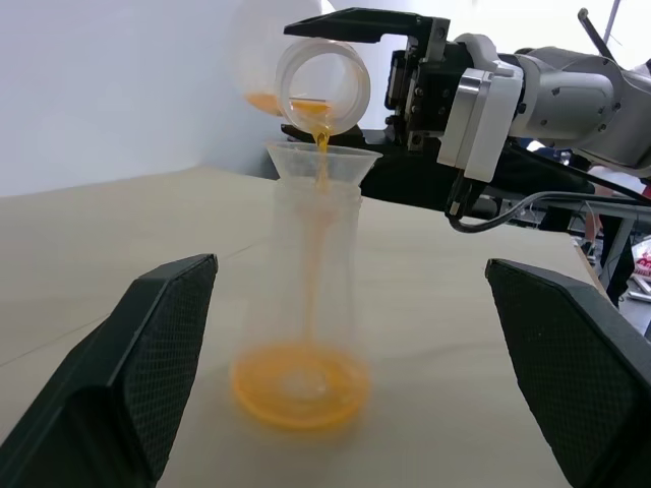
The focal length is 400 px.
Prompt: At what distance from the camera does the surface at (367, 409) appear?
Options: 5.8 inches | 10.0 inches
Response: 10.0 inches

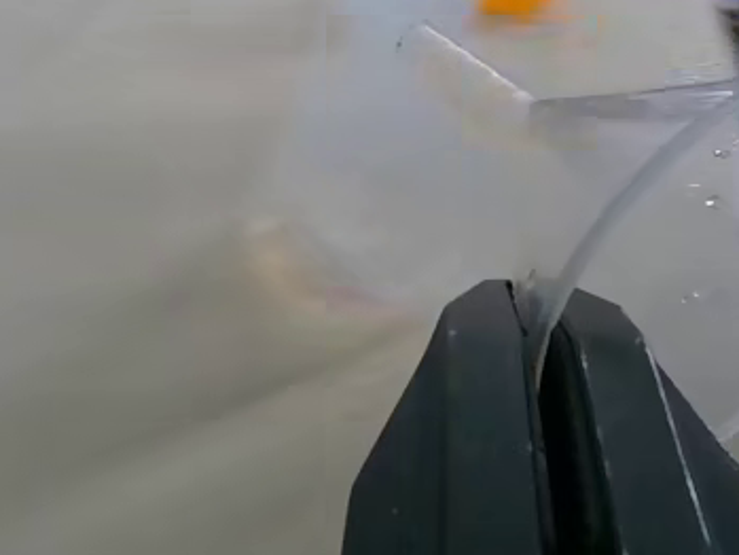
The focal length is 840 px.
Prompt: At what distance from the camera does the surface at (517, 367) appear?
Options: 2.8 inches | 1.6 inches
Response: 2.8 inches

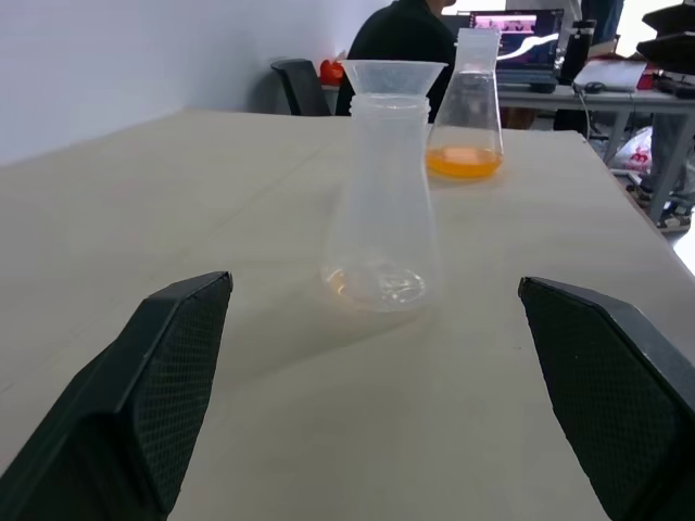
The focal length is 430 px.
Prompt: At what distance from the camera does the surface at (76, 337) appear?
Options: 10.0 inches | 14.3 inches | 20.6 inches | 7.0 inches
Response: 10.0 inches

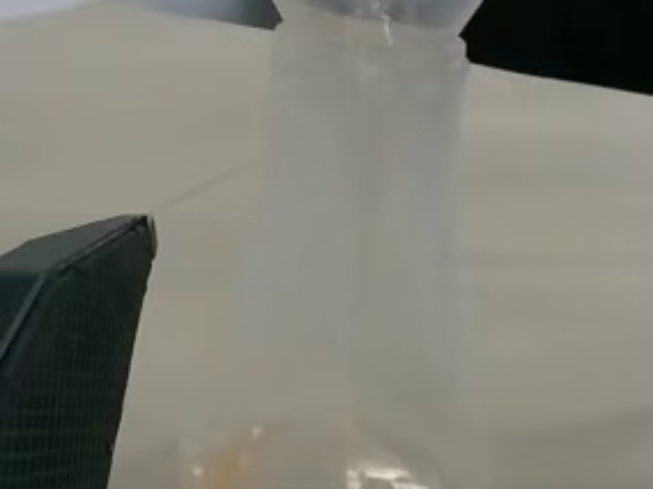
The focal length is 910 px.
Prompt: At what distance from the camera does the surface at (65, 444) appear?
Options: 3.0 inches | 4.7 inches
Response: 3.0 inches

